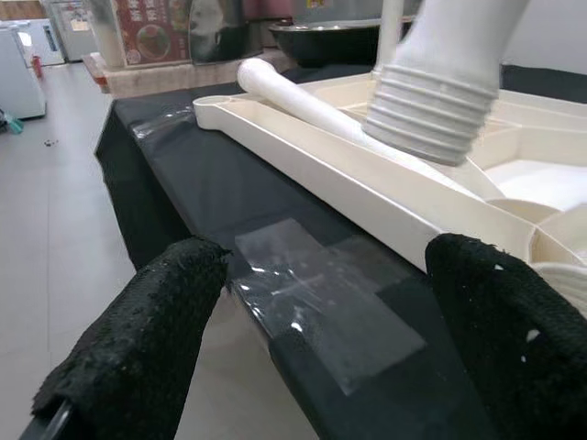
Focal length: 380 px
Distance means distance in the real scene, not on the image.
Pixel (423, 414) is how far from pixel (363, 278)? Roughly is fine. -> As the crow flies, pixel (363, 278) to pixel (423, 414) is 10 cm.
Between pixel (293, 284) and pixel (496, 57), what's closest to the camera? -> Comparing how far pixel (293, 284) and pixel (496, 57) are from the camera, the nearer is pixel (496, 57).
How far back from the lens is pixel (423, 414)? Roughly is fine. -> The camera sees pixel (423, 414) at a depth of 17 cm.
